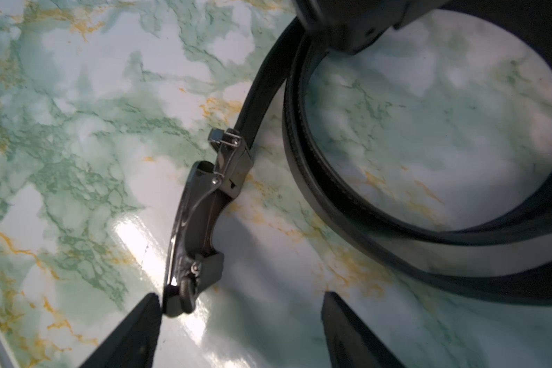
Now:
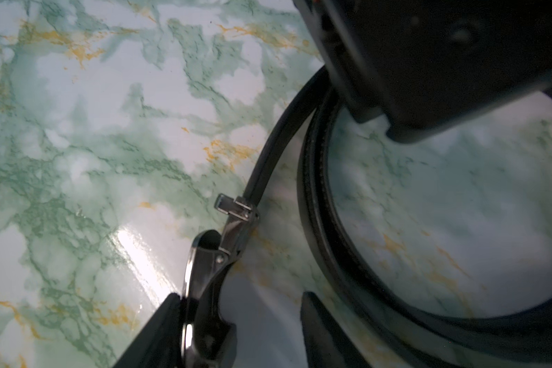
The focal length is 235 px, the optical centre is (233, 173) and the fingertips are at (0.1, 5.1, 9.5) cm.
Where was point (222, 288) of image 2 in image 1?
[216, 222]
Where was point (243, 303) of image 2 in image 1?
[235, 237]
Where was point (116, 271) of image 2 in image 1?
[124, 218]
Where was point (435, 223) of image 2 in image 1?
[413, 158]
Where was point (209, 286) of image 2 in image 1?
[204, 207]
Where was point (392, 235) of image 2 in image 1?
[373, 171]
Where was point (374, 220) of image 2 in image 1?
[357, 159]
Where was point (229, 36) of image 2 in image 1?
[220, 2]
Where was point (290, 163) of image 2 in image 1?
[278, 112]
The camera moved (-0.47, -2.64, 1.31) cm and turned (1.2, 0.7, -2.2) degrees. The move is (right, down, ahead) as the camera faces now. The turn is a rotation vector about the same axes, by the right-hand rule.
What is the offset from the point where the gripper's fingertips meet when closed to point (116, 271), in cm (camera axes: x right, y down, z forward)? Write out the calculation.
Same point in image 1: (124, 218)
Lens distortion: small
Corrected for the turn = (124, 218) rotated by (-1.2, -0.7, 2.2) degrees = (118, 219)
Disparity in y = 219 - 271 = -52 px
Pixels from centre = 219 - 173 = 46 px
Depth = (focal length × move down - pixels from centre × move ahead) / disparity = (235 × (-2.64) - 46 × 1.31) / (-52) = (-620.4 - 60.26) / (-52) = -680.66 / (-52) = 13.1 cm
Right of the camera ≈ -6.6 cm
Down from the camera ≈ 5.1 cm
Offset = (right, down, depth) - fingertips = (-6.6, 5.1, 13.1) - (0.1, 5.1, 9.5) = (-6.7, 0.0, 3.6) cm
Between the fingers? no
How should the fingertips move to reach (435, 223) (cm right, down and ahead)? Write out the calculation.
Same point in image 1: (413, 158)
Lens distortion: small
Corrected for the turn = (413, 158) rotated by (-1.2, -0.7, 2.2) degrees = (409, 170)
Disparity in y = 170 - 223 = -53 px
Pixels from centre = 170 - 173 = -3 px
Depth = (focal length × move down - pixels from centre × move ahead) / disparity = (235 × (-2.64) - (-3) × 1.31) / (-53) = (-620.4 - (-3.93)) / (-53) = -616.47 / (-53) = 11.6 cm
Right of the camera ≈ 10.0 cm
Down from the camera ≈ 2.3 cm
Offset = (right, down, depth) - fingertips = (10.0, 2.3, 11.6) - (0.1, 5.1, 9.5) = (9.9, -2.8, 2.1) cm
Between the fingers? no
